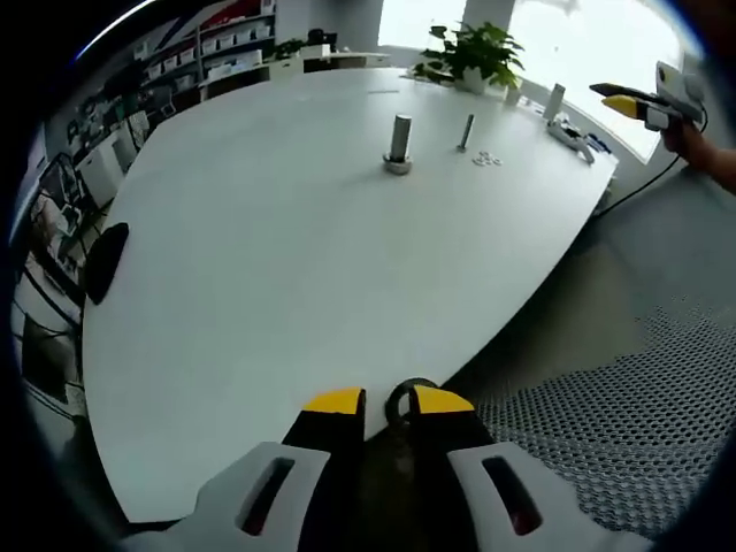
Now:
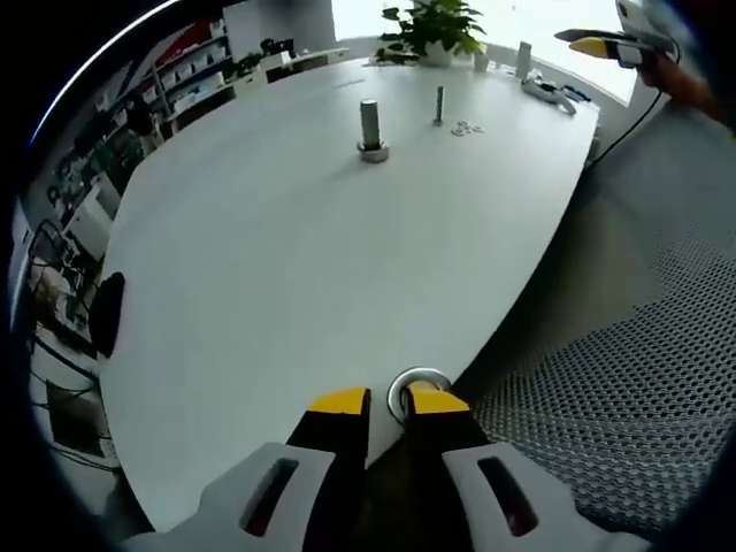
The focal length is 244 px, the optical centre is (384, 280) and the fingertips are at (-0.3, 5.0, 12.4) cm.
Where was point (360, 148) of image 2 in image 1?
[385, 159]
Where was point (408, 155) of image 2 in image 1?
[429, 174]
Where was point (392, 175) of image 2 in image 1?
[411, 190]
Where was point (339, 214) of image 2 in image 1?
[355, 216]
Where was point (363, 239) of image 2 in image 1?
[374, 245]
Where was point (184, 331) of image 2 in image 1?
[181, 296]
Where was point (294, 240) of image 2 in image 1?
[308, 232]
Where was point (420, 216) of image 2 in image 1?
[430, 234]
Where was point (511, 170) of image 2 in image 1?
[521, 207]
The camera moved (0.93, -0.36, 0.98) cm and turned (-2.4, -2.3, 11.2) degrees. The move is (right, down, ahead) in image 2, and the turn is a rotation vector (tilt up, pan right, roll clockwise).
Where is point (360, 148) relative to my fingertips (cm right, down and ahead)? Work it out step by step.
Same point in image 1: (385, 159)
Lens distortion: large, but it has little effect on this depth
Without the rotation = (385, 159) rotated by (2.4, 2.3, -11.2) degrees = (370, 147)
Parallax in x = 370 − 360 = 10 px
Pixels from centre = 370 − 384 = -14 px
Depth = (focal length × move right − pixels from centre × move ahead) ÷ parallax = (244 × 0.93 − (-14) × 0.98) ÷ 10 = (226.92 − (-13.72)) ÷ 10 = 240.64 ÷ 10 = 24.1 cm
Right of the camera ≈ -2.7 cm
Down from the camera ≈ -14.6 cm
Offset = (right, down, depth) − fingertips = (-2.7, -14.6, 24.1) − (-0.3, 5.0, 12.4) = (-2.4, -19.6, 11.7) cm
Between the fingers? no
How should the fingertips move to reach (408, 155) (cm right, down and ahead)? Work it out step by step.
Same point in image 1: (429, 174)
Lens distortion: small
Without the rotation = (429, 174) rotated by (2.4, 2.3, -11.2) degrees = (417, 153)
Parallax in x = 417 − 408 = 9 px, too small to triangulate
Estimated depth ≈ 24.5 cm
Right of the camera ≈ 2.7 cm
Down from the camera ≈ -13.9 cm
Offset = (right, down, depth) − fingertips = (2.7, -13.9, 24.5) − (-0.3, 5.0, 12.4) = (3.0, -18.9, 12.1) cm
Between the fingers? no
